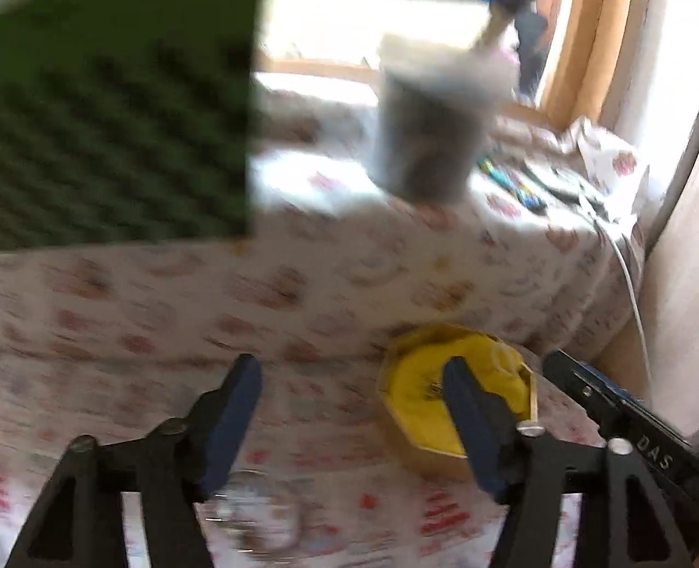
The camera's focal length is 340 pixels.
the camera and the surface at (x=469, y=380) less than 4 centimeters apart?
no

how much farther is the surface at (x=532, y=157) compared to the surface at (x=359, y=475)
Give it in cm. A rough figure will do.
Around 10 centimeters, I think.

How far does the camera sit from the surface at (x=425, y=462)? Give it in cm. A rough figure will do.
It's about 20 centimeters away.

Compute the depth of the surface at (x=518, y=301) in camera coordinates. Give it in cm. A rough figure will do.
28 centimeters, roughly.

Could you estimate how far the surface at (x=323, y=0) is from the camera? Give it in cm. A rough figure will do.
Close to 22 centimeters.

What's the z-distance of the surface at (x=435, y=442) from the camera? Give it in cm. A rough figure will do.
The camera is 21 centimeters from the surface at (x=435, y=442).

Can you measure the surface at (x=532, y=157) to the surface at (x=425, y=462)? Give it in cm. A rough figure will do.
32 centimeters

